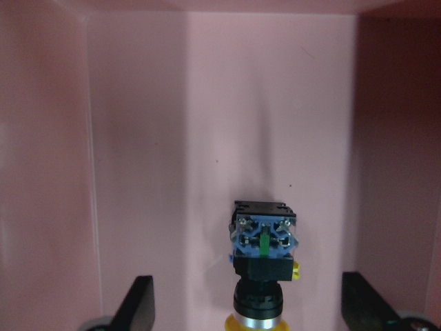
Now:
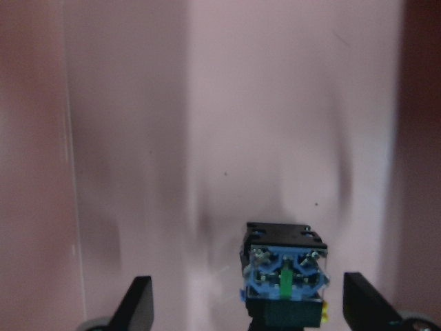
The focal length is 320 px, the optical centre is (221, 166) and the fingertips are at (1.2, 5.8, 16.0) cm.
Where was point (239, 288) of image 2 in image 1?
[228, 256]
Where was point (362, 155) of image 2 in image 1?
[326, 146]
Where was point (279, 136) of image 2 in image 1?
[260, 130]
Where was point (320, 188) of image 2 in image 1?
[293, 172]
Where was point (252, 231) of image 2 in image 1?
[238, 206]
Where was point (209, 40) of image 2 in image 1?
[204, 53]
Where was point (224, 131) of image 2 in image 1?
[216, 126]
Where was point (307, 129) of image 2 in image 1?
[282, 125]
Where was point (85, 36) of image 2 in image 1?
[105, 49]
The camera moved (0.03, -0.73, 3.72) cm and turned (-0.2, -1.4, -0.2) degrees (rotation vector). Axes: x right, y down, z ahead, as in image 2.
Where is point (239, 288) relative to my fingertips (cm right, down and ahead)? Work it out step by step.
Same point in image 1: (228, 256)
Lens distortion: small
Corrected for the turn = (228, 256) rotated by (0.2, 1.4, 0.2) degrees = (236, 255)
Disparity in y = 255 − 288 = -33 px
Pixels from centre = 255 − 166 = 89 px
Depth = (focal length × move down − pixels from centre × move ahead) / disparity = (320 × (-0.73) − 89 × 3.72) / (-33) = (-233.6 − 331.08) / (-33) = -564.68 / (-33) = 17.1 cm
Right of the camera = (x − centre x) × depth / focal length = (239 − 221) × 17.1 / 320 = 1.0 cm
Down from the camera = (y − centre y) × depth / focal length = (288 − 166) × 17.1 / 320 = 6.5 cm
Offset = (right, down, depth) − fingertips = (1.0, 6.5, 17.1) − (1.2, 5.8, 16.0) = (-0.2, 0.7, 1.1) cm
Would the fingertips close on that exact spot? maybe
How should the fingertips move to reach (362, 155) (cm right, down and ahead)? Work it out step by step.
Same point in image 1: (326, 146)
Lens distortion: small
Corrected for the turn = (326, 146) rotated by (0.2, 1.4, 0.2) degrees = (335, 145)
Disparity in x = 335 − 362 = -27 px
Pixels from centre = 335 − 221 = 114 px
Depth = (focal length × move right − pixels from centre × move ahead) / disparity = (320 × 0.03 − 114 × 3.72) / (-27) = (9.6 − 424.08) / (-27) = -414.48 / (-27) = 15.4 cm
Right of the camera = (x − centre x) × depth / focal length = (362 − 221) × 15.4 / 320 = 6.8 cm
Down from the camera = (y − centre y) × depth / focal length = (155 − 166) × 15.4 / 320 = -0.5 cm
Offset = (right, down, depth) − fingertips = (6.8, -0.5, 15.4) − (1.2, 5.8, 16.0) = (5.6, -6.3, -0.6) cm
Would the fingertips close on that exact spot? no
